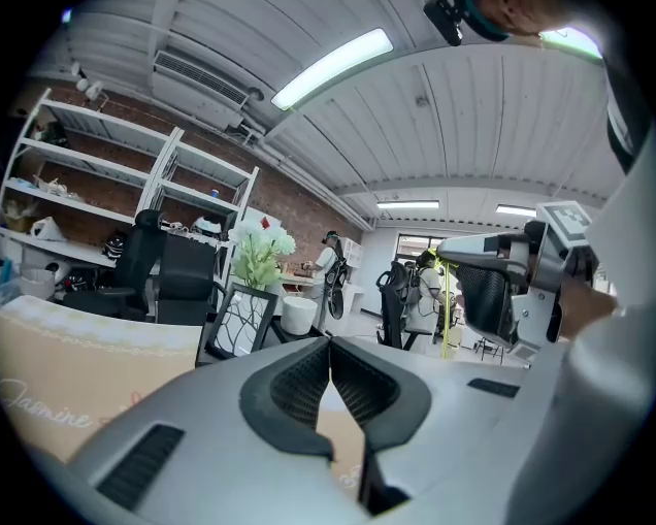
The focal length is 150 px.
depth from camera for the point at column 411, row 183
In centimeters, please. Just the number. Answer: 235.1
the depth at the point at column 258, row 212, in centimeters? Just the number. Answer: 178.5
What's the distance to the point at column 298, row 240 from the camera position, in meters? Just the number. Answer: 3.041
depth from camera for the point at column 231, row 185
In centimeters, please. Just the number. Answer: 190.0
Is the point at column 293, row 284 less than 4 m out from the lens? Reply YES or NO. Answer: YES
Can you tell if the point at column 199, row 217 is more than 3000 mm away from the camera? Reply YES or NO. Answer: NO
